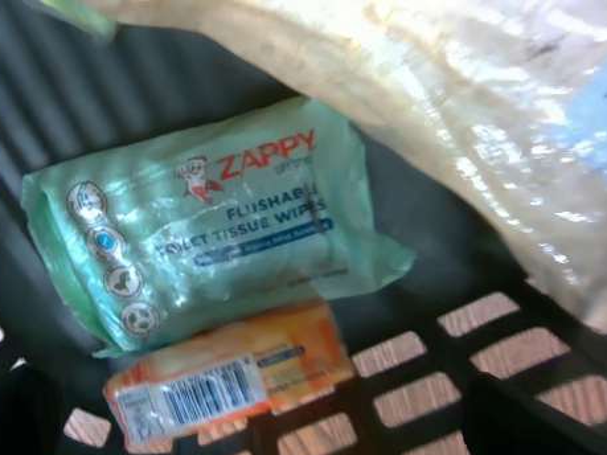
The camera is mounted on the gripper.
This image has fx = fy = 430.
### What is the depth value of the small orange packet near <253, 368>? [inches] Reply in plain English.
The small orange packet near <253, 368> sits 5.1 inches from the camera.

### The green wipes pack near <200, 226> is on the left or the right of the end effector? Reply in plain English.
With respect to the fingers, the green wipes pack near <200, 226> is located on the left.

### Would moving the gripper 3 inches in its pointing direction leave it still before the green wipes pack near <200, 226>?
No.

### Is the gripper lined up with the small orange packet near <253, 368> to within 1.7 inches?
Yes.

